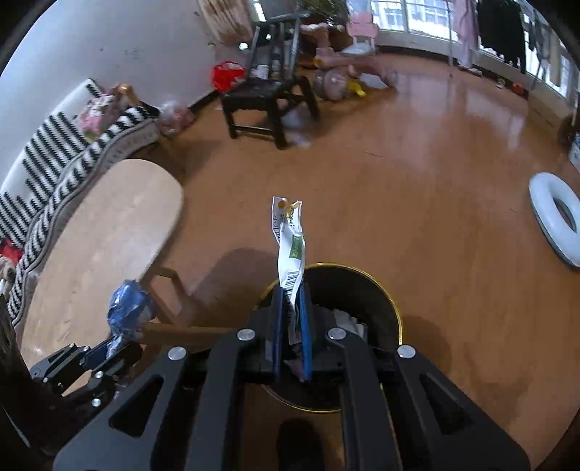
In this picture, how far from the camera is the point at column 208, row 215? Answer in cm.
88.5 centimeters
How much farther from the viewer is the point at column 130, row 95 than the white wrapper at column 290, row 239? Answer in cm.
59.4 centimeters
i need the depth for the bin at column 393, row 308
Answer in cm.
29.8 centimeters
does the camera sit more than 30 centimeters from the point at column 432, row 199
yes
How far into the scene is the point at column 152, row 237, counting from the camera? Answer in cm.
23.4 centimeters
